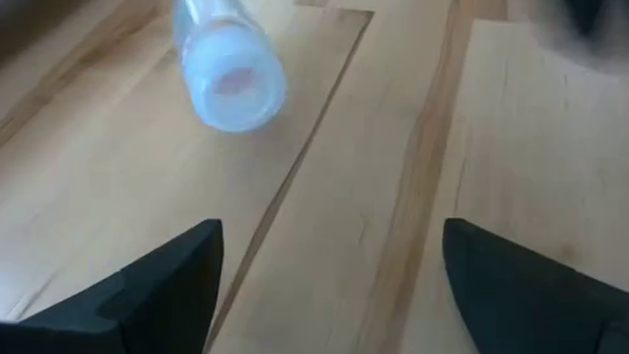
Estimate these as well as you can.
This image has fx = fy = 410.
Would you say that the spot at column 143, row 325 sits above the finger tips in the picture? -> Nope.
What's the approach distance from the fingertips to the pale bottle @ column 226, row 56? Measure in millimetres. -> 36 millimetres.
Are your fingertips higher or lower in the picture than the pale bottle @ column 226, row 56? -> Lower.
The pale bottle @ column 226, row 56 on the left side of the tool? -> Yep.
